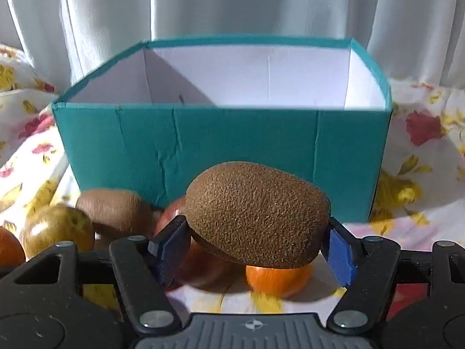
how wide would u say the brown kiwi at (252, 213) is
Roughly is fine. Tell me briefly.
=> Width-wise, the brown kiwi at (252, 213) comes in at 4 centimetres.
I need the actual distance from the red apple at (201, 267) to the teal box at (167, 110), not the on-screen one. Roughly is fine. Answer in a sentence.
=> In the real scene, the red apple at (201, 267) and the teal box at (167, 110) are separated by 11 centimetres, point to point.
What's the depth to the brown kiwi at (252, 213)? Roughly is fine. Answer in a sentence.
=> Measured from the camera, the brown kiwi at (252, 213) is 12 centimetres away.
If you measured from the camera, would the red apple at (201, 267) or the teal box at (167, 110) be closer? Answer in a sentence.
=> Comparing how far the red apple at (201, 267) and the teal box at (167, 110) are from the camera, the nearer is the red apple.
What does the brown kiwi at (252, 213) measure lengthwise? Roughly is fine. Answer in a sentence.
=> A ruler laid along the brown kiwi at (252, 213) would read about 6 centimetres.
